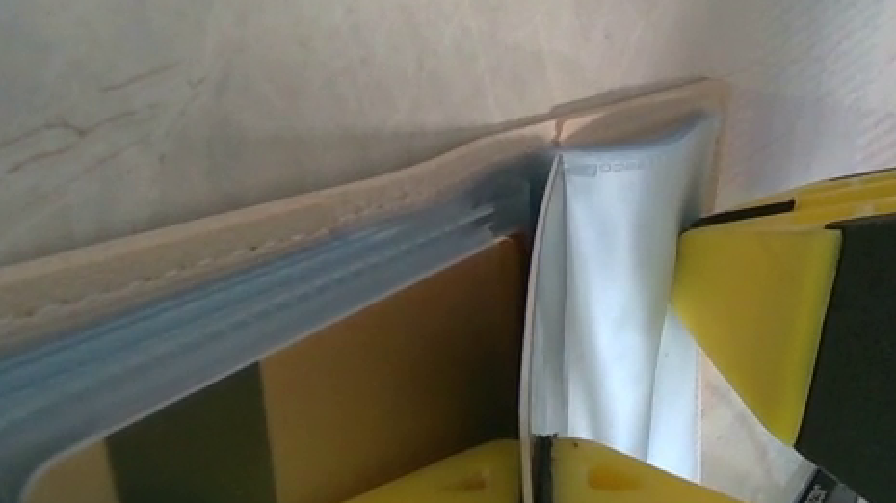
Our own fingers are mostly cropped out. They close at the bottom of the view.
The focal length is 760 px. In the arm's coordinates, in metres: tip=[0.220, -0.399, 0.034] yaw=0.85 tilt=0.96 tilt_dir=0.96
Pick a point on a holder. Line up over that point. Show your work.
Holder: pixel (313, 220)
Where the gripper would land: (453, 440)
Offset right in the image: about -0.015 m
Offset up in the image: about 0.036 m
Image right, in the arm's axes = (cos(yaw), sin(yaw)) = (cos(0.85), sin(0.85)) = (0.660, 0.751)
Image up, in the arm's axes = (-sin(yaw), cos(yaw)) = (-0.751, 0.660)
Move = offset right * image right + offset up * image up = -0.015 * (0.660, 0.751) + 0.036 * (-0.751, 0.660) = (-0.037, 0.012) m
Goal = tip + move = (0.220, -0.399) + (-0.037, 0.012) = (0.183, -0.387) m
Distance to move = sqrt((-0.037)^2 + 0.012^2) = 0.039 m
Lined up before moving (within 0.02 m)? 0.039 >= 0.02, so no
